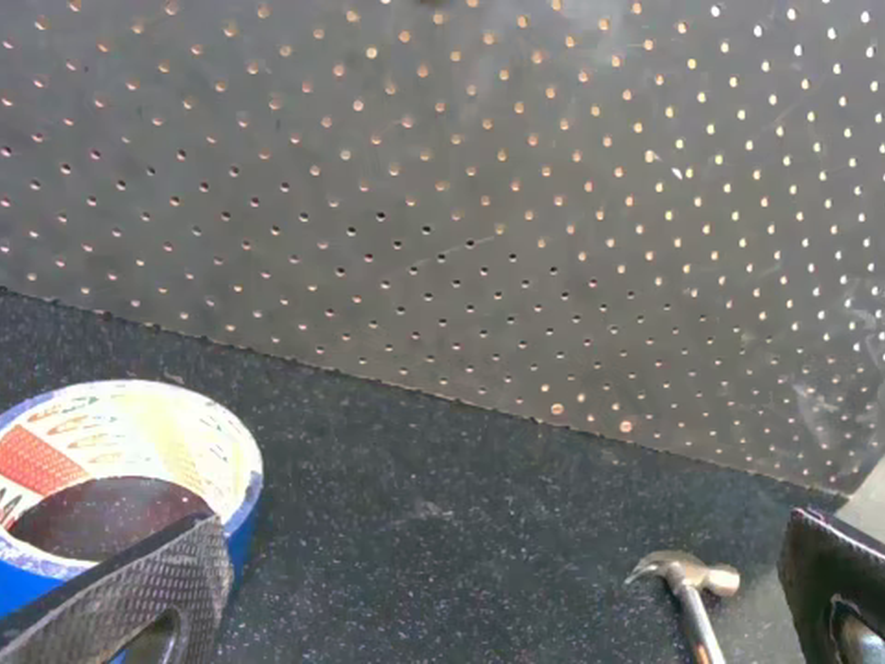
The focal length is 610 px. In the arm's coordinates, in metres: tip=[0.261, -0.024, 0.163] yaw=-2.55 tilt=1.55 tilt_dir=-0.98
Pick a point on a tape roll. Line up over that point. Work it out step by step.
Tape roll: pixel (104, 484)
Going straight down, the gripper lands: below the image
Error right in the image ~ -0.123 m
Error up in the image ~ 0.113 m
Image right, in the arm's axes = (cos(yaw), sin(yaw)) = (cos(-2.55), sin(-2.55)) = (-0.830, -0.558)
Image up, in the arm's axes = (-sin(yaw), cos(yaw)) = (0.558, -0.830)
Move = error right * image right + error up * image up = -0.123 * (-0.830, -0.558) + 0.113 * (0.558, -0.830) = (0.165, -0.025) m
New position = tip + move = (0.261, -0.024) + (0.165, -0.025) = (0.426, -0.049) m
Distance to move = sqrt(0.165**2 + (-0.025)**2) = 0.167 m
Lined up before the move (within 0.02 m)? 0.167 >= 0.02, so no
